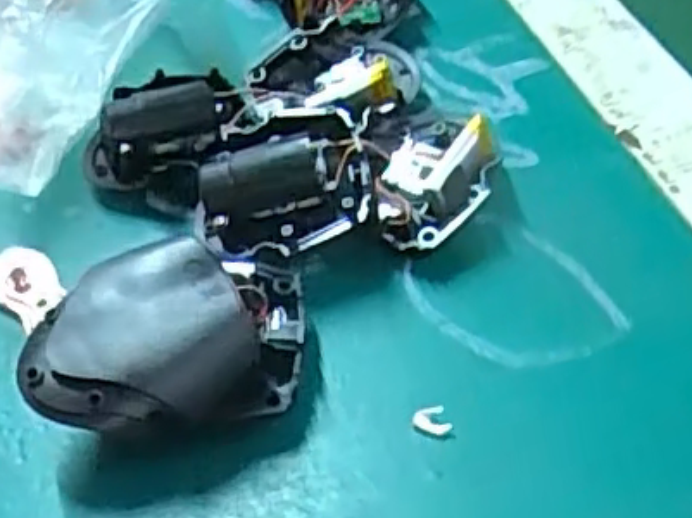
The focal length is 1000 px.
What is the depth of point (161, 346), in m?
0.257
